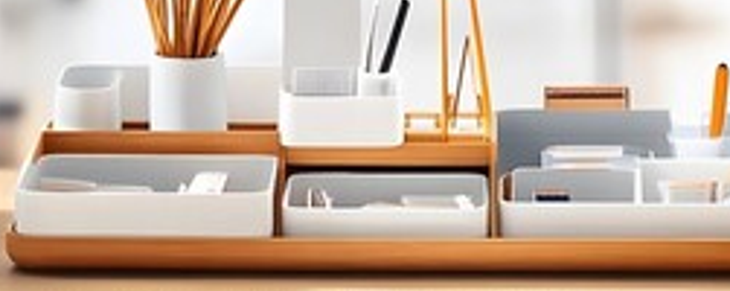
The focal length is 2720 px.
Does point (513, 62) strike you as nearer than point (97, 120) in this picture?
No

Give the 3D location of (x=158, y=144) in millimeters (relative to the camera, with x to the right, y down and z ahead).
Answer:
(-169, -1, 2231)

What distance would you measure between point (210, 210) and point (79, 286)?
4.6 inches

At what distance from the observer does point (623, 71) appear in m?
4.27

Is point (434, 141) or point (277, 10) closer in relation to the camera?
point (434, 141)

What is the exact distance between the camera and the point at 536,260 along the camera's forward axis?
2.07 m

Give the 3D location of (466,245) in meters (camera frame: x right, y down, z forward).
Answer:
(0.08, 0.08, 2.08)

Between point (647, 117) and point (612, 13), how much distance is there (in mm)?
1934

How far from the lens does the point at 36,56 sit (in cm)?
427

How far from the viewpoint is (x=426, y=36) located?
4220 millimetres

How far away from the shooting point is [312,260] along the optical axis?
2.08m

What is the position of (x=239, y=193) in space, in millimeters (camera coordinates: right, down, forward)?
(-96, 37, 2101)

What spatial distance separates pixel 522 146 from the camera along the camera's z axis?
2329mm

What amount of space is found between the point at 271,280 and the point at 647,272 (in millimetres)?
287

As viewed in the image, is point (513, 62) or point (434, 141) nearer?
point (434, 141)

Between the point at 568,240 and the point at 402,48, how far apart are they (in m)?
2.14

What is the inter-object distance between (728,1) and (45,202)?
2321mm

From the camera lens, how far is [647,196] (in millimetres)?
2168

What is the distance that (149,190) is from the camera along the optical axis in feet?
7.11

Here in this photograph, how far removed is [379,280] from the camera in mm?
2077

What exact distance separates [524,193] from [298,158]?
0.20 m
